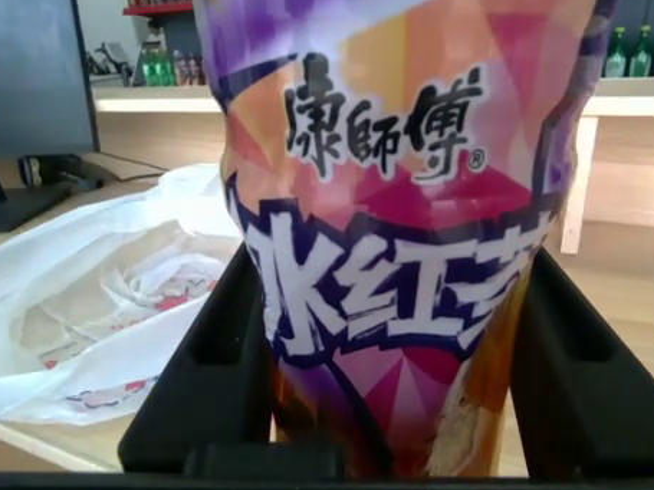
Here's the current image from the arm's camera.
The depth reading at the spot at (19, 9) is 70.8 cm.
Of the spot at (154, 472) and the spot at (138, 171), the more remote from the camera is the spot at (138, 171).
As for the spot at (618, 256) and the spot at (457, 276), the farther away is the spot at (618, 256).
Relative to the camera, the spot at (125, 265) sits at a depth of 56.0 cm.
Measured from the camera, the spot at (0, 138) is 75.7 cm away.
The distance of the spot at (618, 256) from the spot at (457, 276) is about 53.2 cm.
